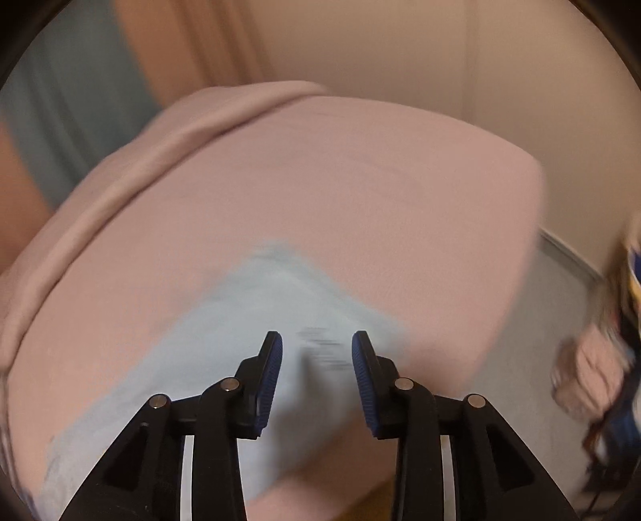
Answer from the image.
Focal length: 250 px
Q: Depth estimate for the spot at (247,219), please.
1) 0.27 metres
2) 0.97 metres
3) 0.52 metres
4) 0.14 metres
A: 1
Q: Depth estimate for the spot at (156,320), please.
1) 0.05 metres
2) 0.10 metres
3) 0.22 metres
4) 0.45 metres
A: 3
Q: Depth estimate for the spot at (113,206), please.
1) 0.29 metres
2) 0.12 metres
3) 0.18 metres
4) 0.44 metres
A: 4
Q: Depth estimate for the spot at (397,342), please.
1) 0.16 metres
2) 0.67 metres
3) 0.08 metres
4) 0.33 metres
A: 1
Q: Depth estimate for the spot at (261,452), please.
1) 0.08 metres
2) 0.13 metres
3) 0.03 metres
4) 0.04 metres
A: 2
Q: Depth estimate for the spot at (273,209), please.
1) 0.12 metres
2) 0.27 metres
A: 2
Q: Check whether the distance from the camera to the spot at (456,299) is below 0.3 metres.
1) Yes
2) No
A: 1
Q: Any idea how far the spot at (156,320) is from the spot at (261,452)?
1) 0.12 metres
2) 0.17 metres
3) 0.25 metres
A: 2
